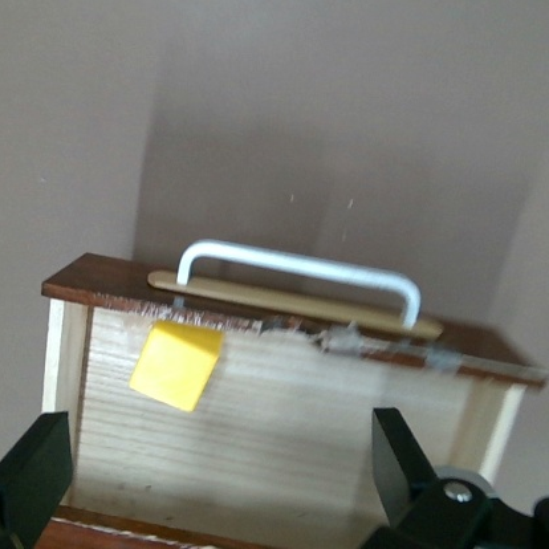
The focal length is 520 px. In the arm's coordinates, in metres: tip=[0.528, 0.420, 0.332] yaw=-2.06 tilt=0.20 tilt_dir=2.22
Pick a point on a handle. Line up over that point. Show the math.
Handle: pixel (299, 269)
Where the gripper would land: (269, 194)
Error right in the picture ≈ 0.027 m
Error up in the picture ≈ -0.023 m
Picture right, in the arm's axes = (cos(yaw), sin(yaw)) = (cos(-2.06), sin(-2.06)) = (-0.470, -0.883)
Picture up, in the arm's axes = (-sin(yaw), cos(yaw)) = (0.883, -0.470)
Move = error right × picture right + error up × picture up = 0.027 × (-0.470, -0.883) + (-0.023) × (0.883, -0.470) = (-0.033, -0.013) m
New position = tip + move = (0.528, 0.420) + (-0.033, -0.013) = (0.495, 0.407) m
Length of the move = √((-0.033)² + (-0.013)²) = 0.035 m
Lined up before moving (within 0.02 m)? 0.035 ≥ 0.02, so no
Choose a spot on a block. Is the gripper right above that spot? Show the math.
Block: pixel (174, 365)
Where the gripper would land: (269, 194)
Error right in the picture ≈ -0.057 m
Error up in the picture ≈ -0.084 m
Picture right, in the arm's axes = (cos(yaw), sin(yaw)) = (cos(-2.06), sin(-2.06)) = (-0.470, -0.883)
Picture up, in the arm's axes = (-sin(yaw), cos(yaw)) = (0.883, -0.470)
Move = error right × picture right + error up × picture up = -0.057 × (-0.470, -0.883) + (-0.084) × (0.883, -0.470) = (-0.047, 0.090) m
New position = tip + move = (0.528, 0.420) + (-0.047, 0.090) = (0.481, 0.510) m
Length of the move = √((-0.047)² + 0.090²) = 0.102 m
Lined up (within 0.02 m)? 0.102 ≥ 0.02, so no
